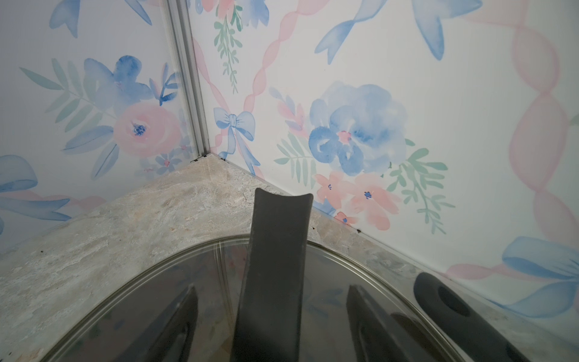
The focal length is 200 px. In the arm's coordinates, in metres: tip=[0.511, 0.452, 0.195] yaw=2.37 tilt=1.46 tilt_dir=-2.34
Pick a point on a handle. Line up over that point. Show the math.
Handle: at (275, 250)
Spot straight below the gripper: (277, 306)
Offset right in the picture: about -0.001 m
Offset up in the picture: about 0.025 m
Picture right, in the arm's axes = (cos(yaw), sin(yaw)) = (cos(2.37), sin(2.37)) = (-0.717, 0.697)
Picture up, in the arm's axes = (-sin(yaw), cos(yaw)) = (-0.697, -0.717)
Move = offset right * picture right + offset up * picture up = -0.001 * (-0.717, 0.697) + 0.025 * (-0.697, -0.717) = (-0.017, -0.019) m
Target = tip + move = (0.511, 0.452) + (-0.017, -0.019) = (0.494, 0.433) m
Distance to move = sqrt((-0.017)^2 + (-0.019)^2) = 0.025 m
Lined up to begin with (within 0.02 m)? 0.025 >= 0.02, so no
